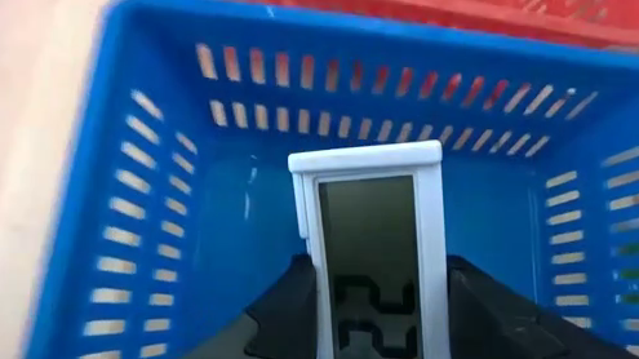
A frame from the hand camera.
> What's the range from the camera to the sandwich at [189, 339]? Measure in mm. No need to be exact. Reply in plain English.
I don't see the sandwich anywhere in the frame.
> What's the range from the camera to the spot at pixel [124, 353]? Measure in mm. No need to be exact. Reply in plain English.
The range from the camera to the spot at pixel [124, 353] is 106 mm.
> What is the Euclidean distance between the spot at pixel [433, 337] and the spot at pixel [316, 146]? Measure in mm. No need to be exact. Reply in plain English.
The distance separating the spot at pixel [433, 337] and the spot at pixel [316, 146] is roughly 85 mm.
